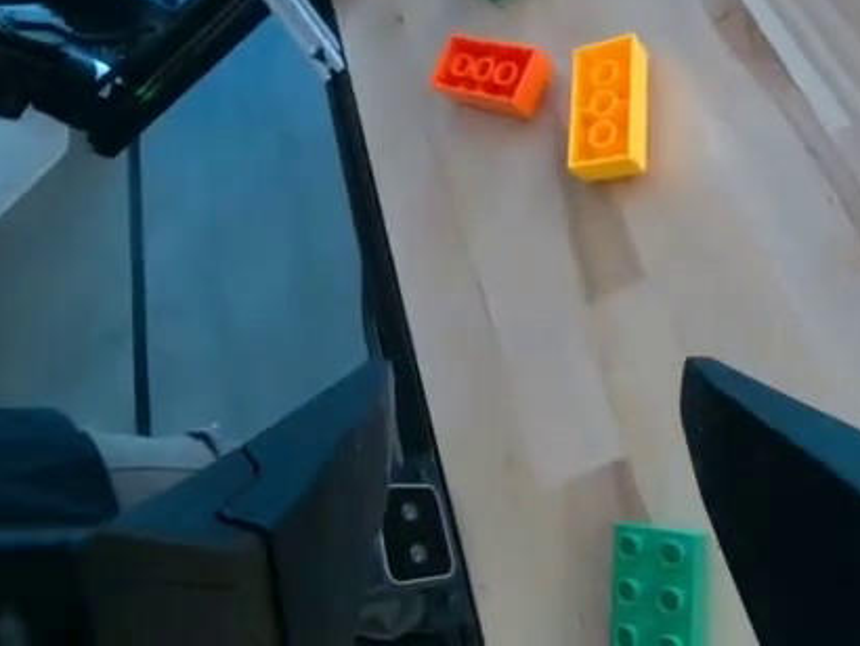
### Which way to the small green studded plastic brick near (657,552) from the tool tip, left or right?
Right

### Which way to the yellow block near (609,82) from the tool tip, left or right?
Right

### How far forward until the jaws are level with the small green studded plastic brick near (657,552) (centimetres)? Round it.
10 centimetres

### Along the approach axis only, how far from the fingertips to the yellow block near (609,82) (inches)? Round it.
10 inches

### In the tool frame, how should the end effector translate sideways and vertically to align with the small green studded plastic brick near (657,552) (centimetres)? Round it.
Right by 6 centimetres, down by 13 centimetres

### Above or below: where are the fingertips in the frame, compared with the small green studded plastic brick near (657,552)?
Above

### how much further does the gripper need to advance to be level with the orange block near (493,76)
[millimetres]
288 millimetres

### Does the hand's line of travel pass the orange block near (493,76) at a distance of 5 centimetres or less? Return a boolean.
True

